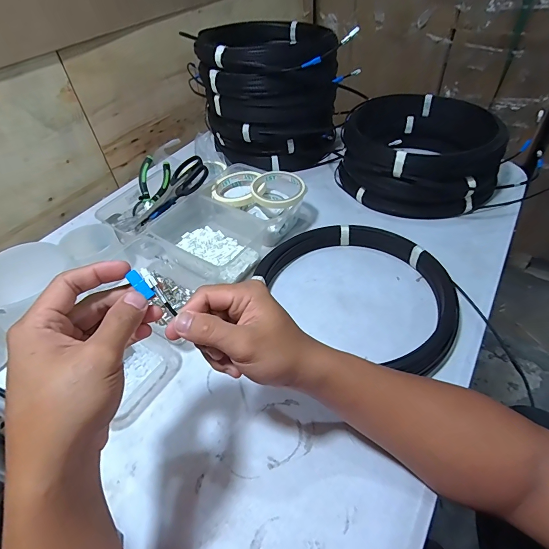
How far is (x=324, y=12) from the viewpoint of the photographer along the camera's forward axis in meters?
1.238

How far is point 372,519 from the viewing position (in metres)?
0.332

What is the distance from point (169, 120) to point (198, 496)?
0.917 m

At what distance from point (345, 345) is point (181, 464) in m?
0.243

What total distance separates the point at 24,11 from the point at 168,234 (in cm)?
46.7

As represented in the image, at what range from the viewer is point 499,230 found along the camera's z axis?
23.36 inches

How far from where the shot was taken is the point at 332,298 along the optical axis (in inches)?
20.71

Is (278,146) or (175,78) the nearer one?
(278,146)

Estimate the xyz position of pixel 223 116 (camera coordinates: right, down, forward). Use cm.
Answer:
(-10.3, -31.6, 69.5)

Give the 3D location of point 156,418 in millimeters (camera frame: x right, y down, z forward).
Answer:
(-144, 175, 423)

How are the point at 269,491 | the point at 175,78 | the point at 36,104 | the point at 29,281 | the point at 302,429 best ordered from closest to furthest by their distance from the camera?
the point at 269,491, the point at 302,429, the point at 29,281, the point at 36,104, the point at 175,78

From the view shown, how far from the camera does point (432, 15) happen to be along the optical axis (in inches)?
41.34

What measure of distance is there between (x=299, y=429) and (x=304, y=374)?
0.141 meters

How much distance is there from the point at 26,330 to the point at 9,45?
0.669 m

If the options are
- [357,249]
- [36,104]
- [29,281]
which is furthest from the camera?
[36,104]

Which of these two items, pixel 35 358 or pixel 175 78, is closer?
pixel 35 358

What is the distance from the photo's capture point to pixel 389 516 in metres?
0.331

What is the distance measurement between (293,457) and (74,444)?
24.7 centimetres

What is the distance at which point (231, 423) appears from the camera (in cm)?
41.1

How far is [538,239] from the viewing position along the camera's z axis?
1.302m

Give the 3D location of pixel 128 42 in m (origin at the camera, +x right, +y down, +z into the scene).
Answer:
(-0.339, -0.537, 0.805)

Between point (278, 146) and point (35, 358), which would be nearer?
point (35, 358)

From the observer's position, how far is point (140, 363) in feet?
1.557
